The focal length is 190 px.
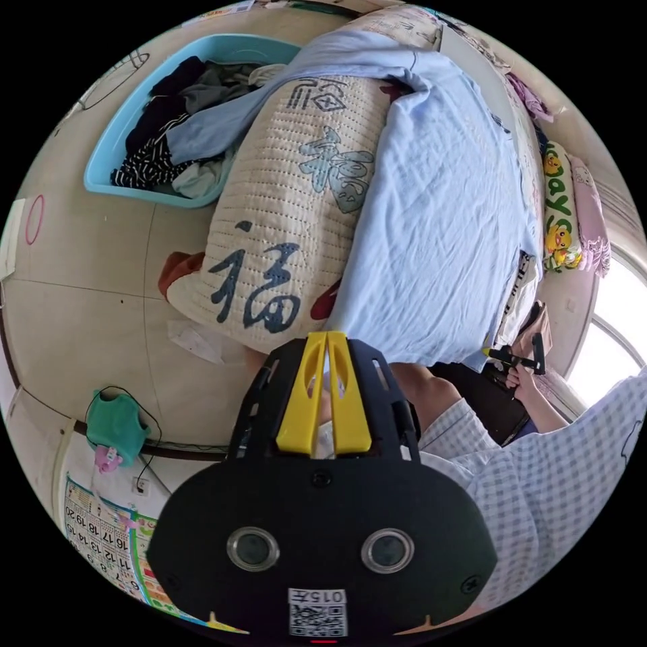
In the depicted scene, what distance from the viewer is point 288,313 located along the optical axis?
0.19 m

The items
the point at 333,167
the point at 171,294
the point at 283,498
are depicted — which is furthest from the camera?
the point at 171,294

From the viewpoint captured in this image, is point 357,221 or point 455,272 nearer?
point 357,221

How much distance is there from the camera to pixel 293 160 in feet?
0.44

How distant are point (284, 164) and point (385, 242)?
0.13 meters

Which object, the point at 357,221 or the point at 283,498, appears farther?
the point at 357,221

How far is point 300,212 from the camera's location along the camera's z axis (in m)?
0.15

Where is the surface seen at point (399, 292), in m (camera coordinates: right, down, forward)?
(0.091, -0.047, 0.220)

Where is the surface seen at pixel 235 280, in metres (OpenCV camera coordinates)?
(-0.086, -0.047, 0.165)

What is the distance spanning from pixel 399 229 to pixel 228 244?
0.18 meters

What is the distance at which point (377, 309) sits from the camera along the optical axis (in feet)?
0.70

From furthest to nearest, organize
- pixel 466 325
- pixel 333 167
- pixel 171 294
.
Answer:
1. pixel 466 325
2. pixel 171 294
3. pixel 333 167

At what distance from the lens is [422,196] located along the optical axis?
17.7 cm

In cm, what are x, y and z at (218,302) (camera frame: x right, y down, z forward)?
(-10.9, -2.8, 17.3)

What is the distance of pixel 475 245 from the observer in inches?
10.04

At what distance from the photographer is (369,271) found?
184mm

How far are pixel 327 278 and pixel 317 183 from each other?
0.314 ft

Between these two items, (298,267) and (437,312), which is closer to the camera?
(298,267)

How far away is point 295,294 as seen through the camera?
180 mm

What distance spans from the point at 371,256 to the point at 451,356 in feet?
1.23

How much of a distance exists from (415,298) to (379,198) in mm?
138

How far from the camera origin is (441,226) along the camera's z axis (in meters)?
0.21

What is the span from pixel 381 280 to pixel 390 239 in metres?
0.05
